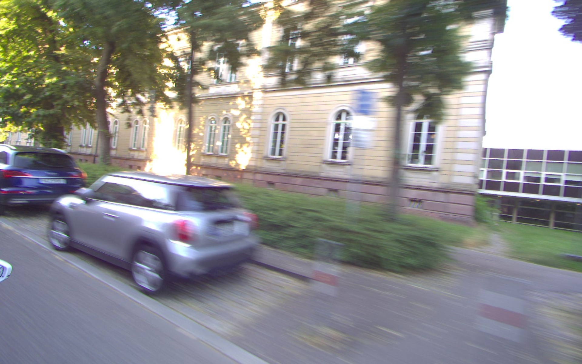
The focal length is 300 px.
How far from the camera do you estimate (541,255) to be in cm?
805

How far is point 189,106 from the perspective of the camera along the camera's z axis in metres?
9.33

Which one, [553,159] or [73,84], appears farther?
[553,159]

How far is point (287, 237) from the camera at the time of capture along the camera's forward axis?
5759 mm

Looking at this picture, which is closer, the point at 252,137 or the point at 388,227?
the point at 388,227

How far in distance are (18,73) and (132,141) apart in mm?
20558

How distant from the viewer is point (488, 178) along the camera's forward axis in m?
38.6

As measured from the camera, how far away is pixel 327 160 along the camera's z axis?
2013 centimetres

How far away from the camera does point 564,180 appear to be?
3180cm

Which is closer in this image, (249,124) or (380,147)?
(380,147)

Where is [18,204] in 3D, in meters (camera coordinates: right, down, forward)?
(-6.25, 0.31, 6.82)

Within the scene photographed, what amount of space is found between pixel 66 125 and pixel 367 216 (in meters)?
17.5

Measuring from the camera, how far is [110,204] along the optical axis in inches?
169

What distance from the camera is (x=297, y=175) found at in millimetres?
21064

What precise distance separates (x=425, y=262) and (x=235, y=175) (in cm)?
2101

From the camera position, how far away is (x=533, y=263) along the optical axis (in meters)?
7.63

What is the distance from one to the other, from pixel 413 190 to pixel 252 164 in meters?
12.2

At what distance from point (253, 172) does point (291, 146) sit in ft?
12.5

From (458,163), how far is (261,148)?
13520mm

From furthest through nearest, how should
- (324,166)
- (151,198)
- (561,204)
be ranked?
1. (561,204)
2. (324,166)
3. (151,198)

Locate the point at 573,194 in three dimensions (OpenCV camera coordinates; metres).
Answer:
(29.44, 0.45, 31.38)

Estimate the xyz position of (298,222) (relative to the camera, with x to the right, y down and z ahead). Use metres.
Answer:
(0.12, 0.63, 6.11)

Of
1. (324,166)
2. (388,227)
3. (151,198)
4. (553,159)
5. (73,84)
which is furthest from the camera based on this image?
(553,159)
